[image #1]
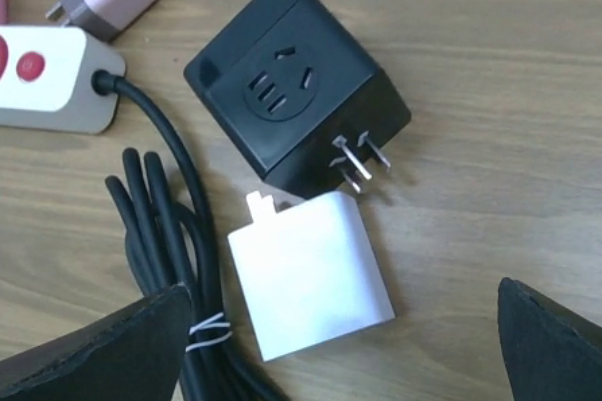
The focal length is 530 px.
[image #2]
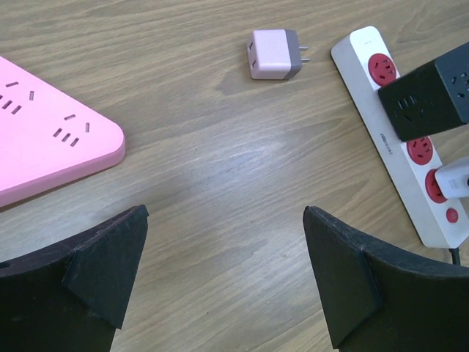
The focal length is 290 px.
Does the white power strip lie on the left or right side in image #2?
right
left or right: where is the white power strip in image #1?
left
